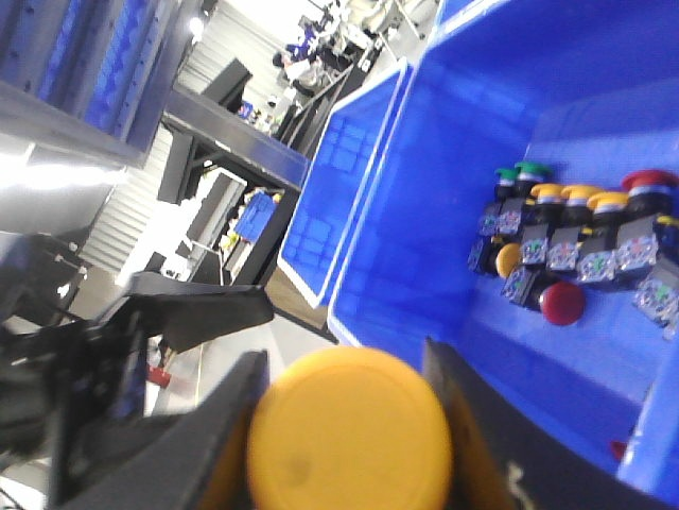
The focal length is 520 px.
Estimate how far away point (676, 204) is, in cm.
39.3
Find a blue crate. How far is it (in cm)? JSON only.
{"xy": [359, 128], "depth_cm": 101.1}
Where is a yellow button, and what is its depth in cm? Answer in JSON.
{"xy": [350, 435], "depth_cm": 9.5}
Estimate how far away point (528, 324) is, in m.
0.503
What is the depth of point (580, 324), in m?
0.446
